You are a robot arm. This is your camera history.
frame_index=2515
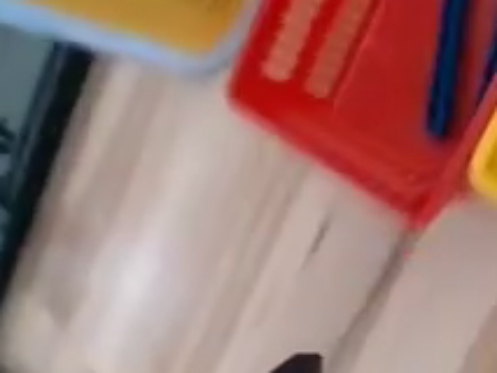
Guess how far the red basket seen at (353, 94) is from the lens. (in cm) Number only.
34.3
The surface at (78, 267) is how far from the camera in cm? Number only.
47.2
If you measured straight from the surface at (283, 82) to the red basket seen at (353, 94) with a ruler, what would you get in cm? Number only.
3.4
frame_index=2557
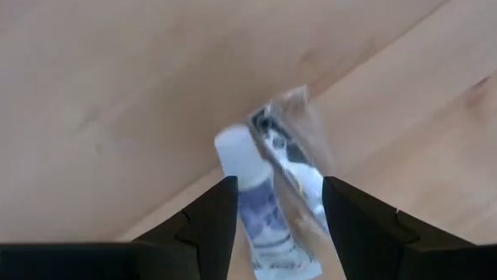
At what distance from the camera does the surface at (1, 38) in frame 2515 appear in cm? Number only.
215.7
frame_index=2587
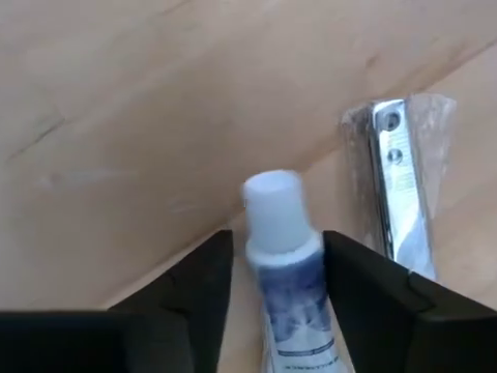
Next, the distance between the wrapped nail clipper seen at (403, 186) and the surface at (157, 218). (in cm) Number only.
8.2
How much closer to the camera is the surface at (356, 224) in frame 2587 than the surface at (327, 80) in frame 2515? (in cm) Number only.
21.9
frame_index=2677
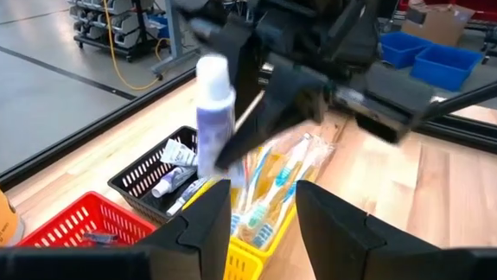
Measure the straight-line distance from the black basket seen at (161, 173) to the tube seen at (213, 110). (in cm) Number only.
30.0
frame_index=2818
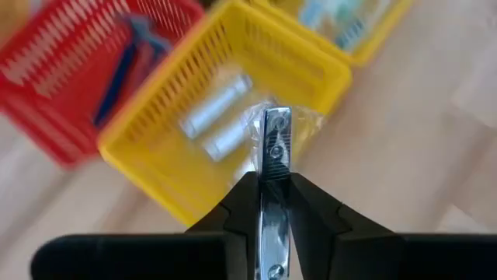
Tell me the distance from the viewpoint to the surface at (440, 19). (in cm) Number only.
24.5
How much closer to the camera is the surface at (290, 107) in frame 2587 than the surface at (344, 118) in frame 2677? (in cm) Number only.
48.2
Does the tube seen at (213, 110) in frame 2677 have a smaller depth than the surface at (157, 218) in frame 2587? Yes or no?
no
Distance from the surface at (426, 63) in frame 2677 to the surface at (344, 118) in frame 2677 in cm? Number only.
297.7
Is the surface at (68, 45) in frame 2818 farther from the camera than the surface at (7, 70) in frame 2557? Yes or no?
yes
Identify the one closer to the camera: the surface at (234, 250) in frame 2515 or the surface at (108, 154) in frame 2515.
surface at (234, 250) in frame 2515
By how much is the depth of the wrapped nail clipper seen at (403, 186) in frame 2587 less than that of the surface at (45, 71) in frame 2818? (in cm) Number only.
11.4
